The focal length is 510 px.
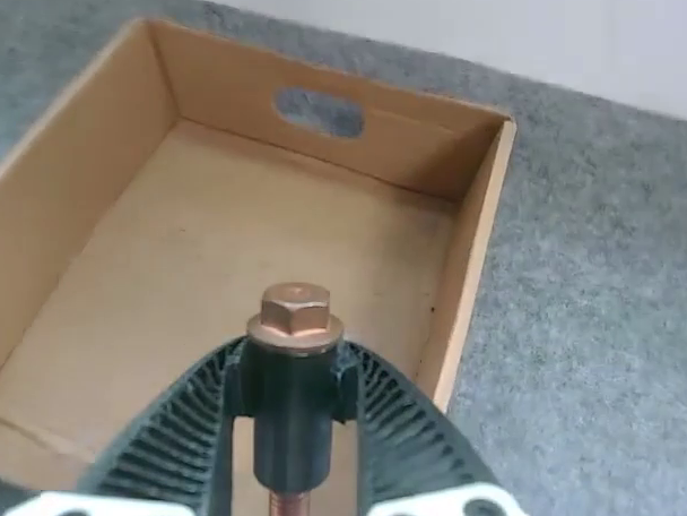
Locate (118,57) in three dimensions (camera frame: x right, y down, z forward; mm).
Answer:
(-113, -101, 259)

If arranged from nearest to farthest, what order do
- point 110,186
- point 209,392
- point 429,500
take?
point 429,500 → point 209,392 → point 110,186

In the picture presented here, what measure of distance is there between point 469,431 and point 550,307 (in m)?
0.079

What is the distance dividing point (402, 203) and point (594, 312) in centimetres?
11.8

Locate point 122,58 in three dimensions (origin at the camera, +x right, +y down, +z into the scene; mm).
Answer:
(-112, -102, 263)

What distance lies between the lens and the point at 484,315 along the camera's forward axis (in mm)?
260

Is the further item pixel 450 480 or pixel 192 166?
pixel 192 166

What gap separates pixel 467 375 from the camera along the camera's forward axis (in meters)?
0.244

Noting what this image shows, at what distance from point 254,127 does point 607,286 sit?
21.9cm

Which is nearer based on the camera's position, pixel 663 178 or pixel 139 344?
pixel 139 344

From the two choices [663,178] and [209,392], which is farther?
[663,178]

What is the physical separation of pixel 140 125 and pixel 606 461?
0.292 meters

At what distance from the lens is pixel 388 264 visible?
27.6cm

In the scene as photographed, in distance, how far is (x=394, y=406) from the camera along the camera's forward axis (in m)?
0.099

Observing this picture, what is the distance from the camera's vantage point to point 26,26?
1.237ft

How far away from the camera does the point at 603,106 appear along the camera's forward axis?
334mm

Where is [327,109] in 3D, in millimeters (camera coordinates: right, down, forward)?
(-11, -98, 335)

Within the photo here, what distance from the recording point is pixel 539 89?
0.342 m

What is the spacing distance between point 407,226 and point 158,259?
0.136m

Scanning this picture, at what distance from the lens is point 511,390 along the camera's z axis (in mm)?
240

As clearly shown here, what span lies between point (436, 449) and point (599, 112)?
1.033ft

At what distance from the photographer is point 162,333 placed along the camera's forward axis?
0.251 meters

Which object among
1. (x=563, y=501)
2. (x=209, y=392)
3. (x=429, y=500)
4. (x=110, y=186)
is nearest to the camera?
(x=429, y=500)
